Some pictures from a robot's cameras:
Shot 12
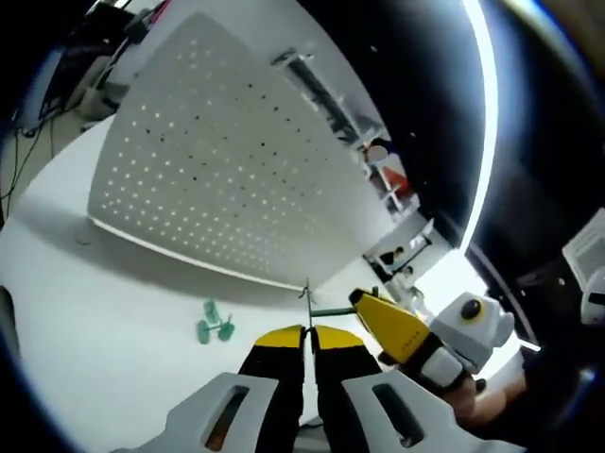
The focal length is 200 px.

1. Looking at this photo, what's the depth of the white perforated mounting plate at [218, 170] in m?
0.271
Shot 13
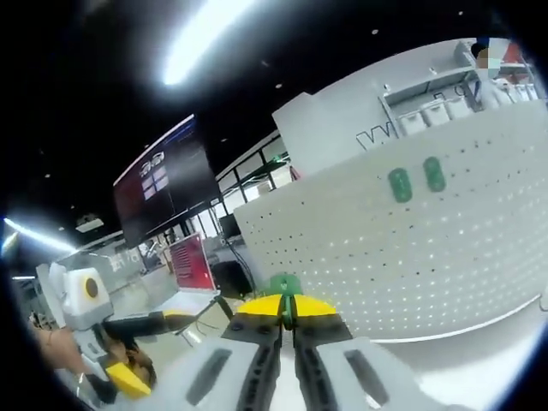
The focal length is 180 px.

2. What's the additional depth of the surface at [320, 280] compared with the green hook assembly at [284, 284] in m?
0.199
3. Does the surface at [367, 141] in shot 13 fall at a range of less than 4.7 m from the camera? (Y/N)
Y
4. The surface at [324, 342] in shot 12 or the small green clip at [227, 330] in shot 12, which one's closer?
surface at [324, 342] in shot 12
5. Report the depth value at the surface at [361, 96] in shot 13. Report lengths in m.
2.106
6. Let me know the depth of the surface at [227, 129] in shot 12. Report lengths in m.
0.234
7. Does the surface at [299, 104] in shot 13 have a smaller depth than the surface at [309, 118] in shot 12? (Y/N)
N
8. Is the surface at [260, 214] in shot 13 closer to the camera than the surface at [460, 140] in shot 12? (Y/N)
Y
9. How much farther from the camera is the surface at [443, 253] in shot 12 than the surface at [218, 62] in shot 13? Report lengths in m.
3.176
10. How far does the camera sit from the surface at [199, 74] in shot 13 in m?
1.437
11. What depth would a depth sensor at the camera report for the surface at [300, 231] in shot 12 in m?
0.442
